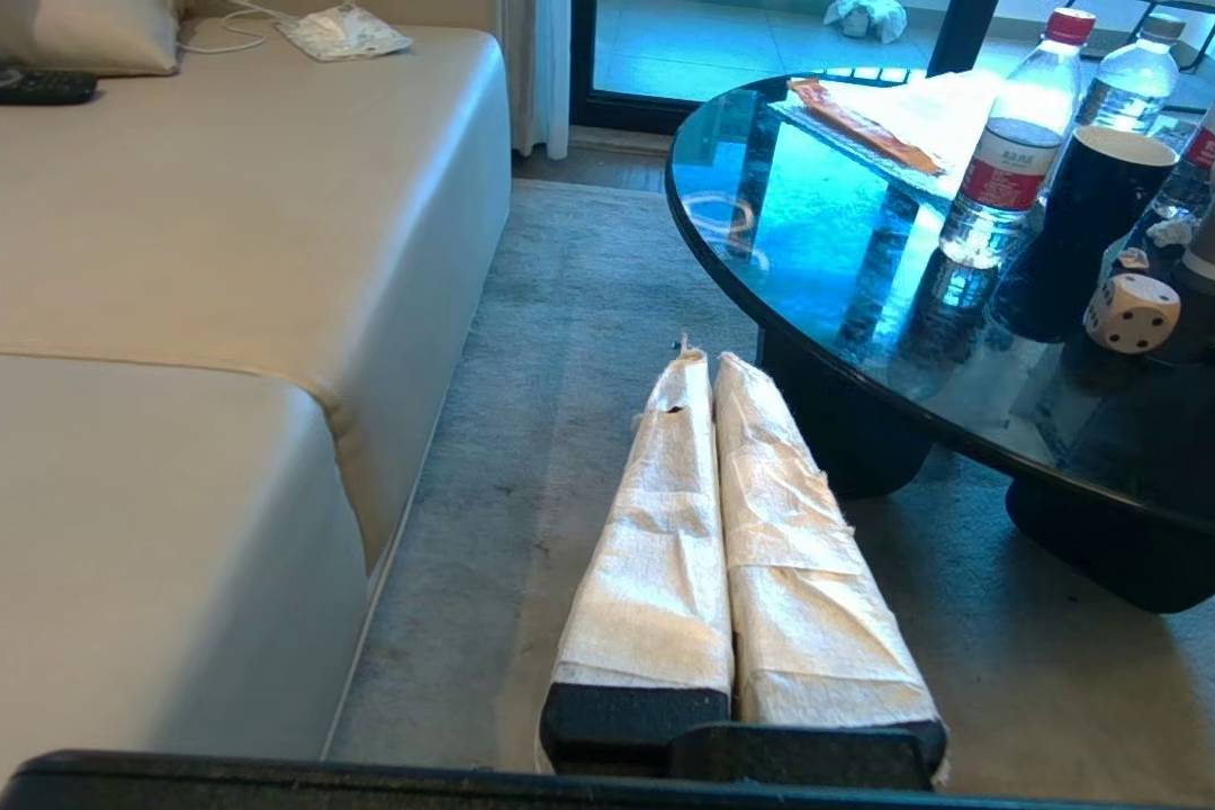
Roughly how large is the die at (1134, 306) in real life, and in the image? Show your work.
Actual span ≈ 6.6 cm
Opposite edges: (1113, 350), (1150, 277)
Span in the image = √((1150 − 1113)² + (350 − 277)²) = 82 px
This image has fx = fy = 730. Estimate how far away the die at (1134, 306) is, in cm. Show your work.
Depth = focal length × actual span / span in the image = 730 × 6.6 / 82 = 58.8 cm
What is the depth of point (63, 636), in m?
0.347
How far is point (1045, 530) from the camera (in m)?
1.008
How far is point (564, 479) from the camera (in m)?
1.030
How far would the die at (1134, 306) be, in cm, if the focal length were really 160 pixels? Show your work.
Depth = focal length × actual span / span in the image = 160 × 6.6 / 82 = 12.9 cm
